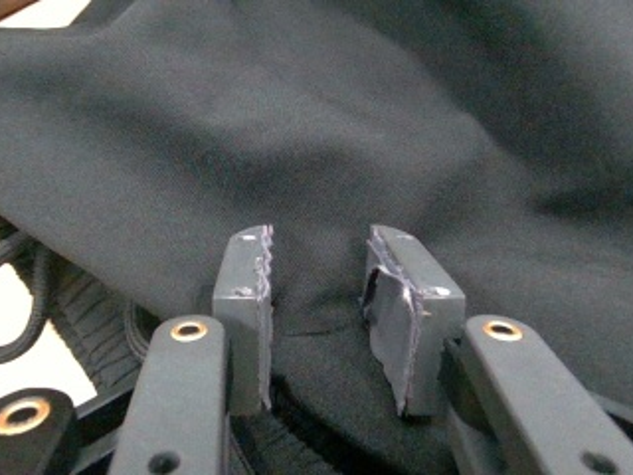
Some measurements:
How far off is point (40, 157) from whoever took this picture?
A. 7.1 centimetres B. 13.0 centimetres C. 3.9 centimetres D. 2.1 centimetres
B. 13.0 centimetres
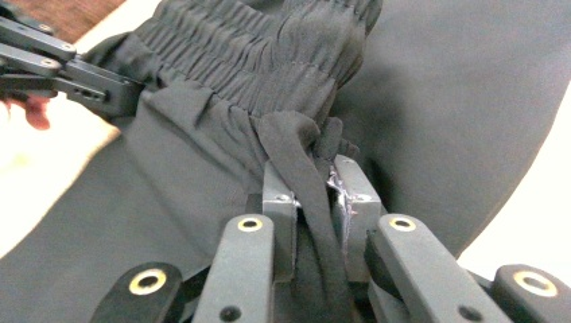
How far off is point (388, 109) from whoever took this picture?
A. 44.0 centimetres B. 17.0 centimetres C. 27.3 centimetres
B. 17.0 centimetres
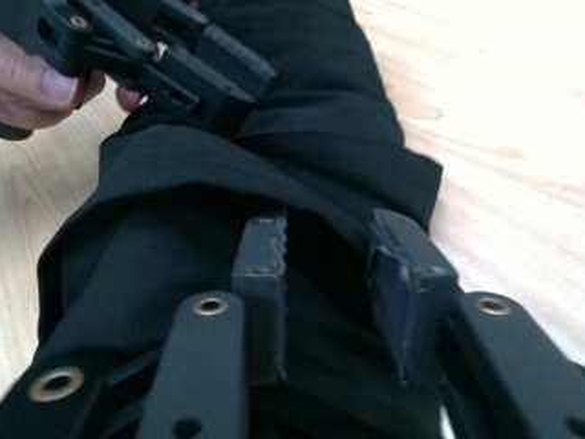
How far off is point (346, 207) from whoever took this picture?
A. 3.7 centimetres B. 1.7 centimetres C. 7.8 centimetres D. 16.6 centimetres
D. 16.6 centimetres
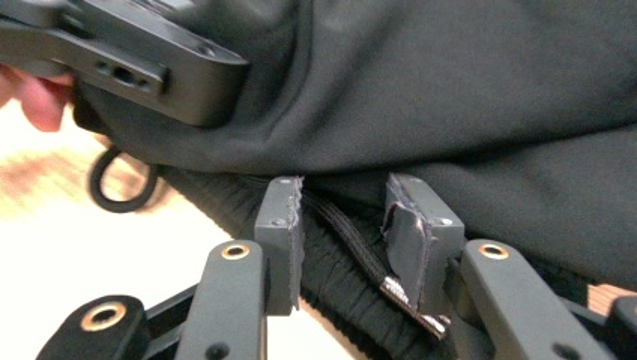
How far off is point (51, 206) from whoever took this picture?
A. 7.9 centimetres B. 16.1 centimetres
B. 16.1 centimetres
